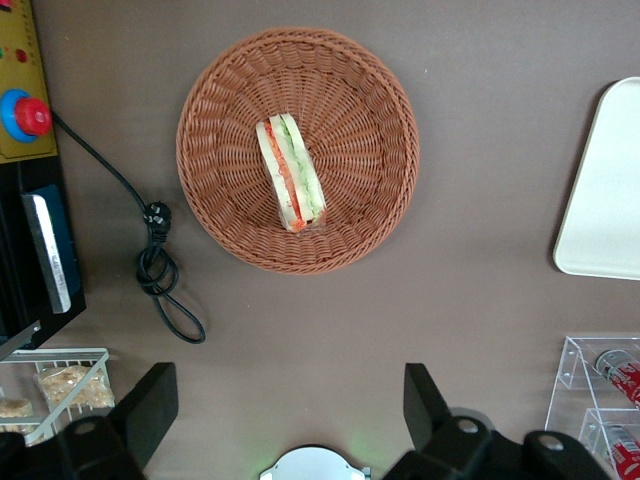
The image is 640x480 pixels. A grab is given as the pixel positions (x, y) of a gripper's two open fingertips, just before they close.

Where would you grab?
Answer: [[136, 248], [181, 290]]

